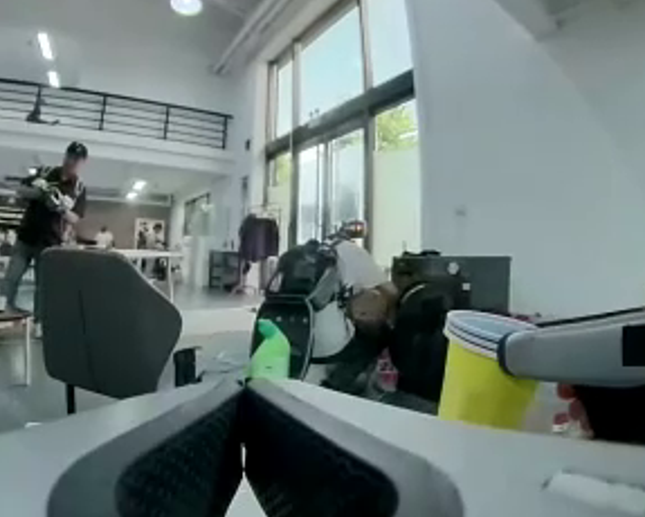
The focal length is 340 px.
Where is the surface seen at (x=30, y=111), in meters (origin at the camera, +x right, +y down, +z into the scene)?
(-5.372, -2.660, 4.455)

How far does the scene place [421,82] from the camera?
289.7 centimetres

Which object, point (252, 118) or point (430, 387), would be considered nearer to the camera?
point (430, 387)

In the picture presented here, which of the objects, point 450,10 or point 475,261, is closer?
point 475,261

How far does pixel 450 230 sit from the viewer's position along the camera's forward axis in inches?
110.10

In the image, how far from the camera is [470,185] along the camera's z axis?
264.1 centimetres

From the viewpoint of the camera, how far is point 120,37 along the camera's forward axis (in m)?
4.951

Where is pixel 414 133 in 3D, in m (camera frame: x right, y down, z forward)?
(0.983, -1.253, 3.389)

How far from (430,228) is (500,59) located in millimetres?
1464

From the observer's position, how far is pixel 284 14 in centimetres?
458.3

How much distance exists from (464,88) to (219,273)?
4.931m

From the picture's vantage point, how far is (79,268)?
69.5cm

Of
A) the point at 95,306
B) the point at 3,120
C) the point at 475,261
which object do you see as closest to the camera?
the point at 95,306

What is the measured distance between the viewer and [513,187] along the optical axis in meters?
2.374

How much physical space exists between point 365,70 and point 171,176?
4.444 metres

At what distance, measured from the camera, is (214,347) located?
2761mm

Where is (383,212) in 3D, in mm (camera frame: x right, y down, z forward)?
(676, -497, 3781)

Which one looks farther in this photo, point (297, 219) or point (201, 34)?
point (201, 34)

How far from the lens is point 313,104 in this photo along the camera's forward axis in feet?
15.643

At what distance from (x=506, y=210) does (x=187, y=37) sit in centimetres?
663.0

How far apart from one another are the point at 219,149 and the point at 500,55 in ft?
17.294

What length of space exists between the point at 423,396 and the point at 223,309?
2.983 meters

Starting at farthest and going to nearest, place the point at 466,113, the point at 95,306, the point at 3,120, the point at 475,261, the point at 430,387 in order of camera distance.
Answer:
the point at 3,120, the point at 466,113, the point at 430,387, the point at 475,261, the point at 95,306
